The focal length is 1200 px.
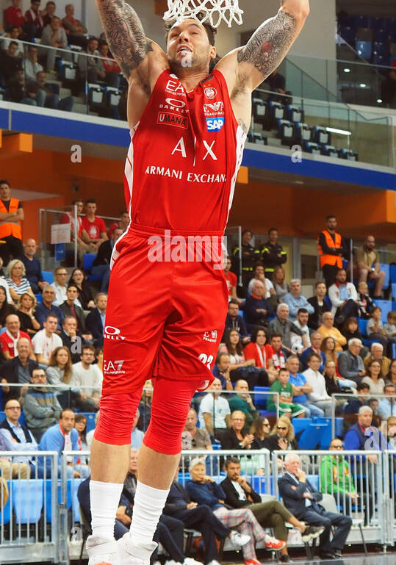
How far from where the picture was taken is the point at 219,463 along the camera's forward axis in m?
13.2

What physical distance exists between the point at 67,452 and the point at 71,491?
0.42 metres

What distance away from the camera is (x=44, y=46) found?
1947cm

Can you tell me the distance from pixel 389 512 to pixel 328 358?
3578 millimetres

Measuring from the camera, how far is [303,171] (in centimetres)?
2354

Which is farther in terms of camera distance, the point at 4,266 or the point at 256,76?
the point at 4,266

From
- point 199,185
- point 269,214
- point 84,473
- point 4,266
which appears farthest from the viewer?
point 269,214

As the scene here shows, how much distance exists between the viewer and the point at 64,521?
1206 centimetres

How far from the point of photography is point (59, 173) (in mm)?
23871

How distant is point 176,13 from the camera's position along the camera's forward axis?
18.4 feet

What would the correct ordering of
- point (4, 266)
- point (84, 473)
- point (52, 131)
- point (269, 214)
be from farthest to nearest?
point (269, 214) → point (52, 131) → point (4, 266) → point (84, 473)

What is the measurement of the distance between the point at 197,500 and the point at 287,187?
594 inches

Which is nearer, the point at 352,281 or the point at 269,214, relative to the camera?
the point at 352,281

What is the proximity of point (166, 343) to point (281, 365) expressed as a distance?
1206 centimetres

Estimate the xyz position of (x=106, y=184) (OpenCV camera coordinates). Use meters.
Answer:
(-1.87, -2.01, 24.68)

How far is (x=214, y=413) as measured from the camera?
14.2 meters

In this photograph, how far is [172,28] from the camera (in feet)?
16.4

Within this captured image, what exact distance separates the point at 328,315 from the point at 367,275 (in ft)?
10.9

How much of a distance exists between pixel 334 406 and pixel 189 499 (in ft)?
14.0

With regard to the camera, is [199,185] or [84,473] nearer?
[199,185]

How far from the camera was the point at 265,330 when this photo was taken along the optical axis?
17320 millimetres

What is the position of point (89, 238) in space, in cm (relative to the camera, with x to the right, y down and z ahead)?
(-172, -70, 1897)

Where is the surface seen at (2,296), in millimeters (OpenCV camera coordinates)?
(-2436, 174, 14956)
